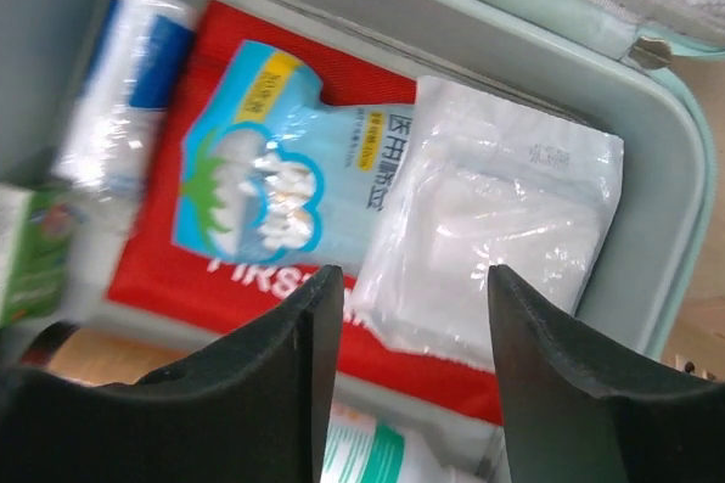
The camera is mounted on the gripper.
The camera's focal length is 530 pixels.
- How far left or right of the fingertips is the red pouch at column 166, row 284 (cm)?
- Left 10.8 cm
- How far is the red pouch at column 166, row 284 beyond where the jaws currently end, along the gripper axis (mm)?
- 39 mm
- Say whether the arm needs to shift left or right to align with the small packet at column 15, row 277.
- Left
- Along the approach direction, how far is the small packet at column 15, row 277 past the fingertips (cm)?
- 2.7 cm
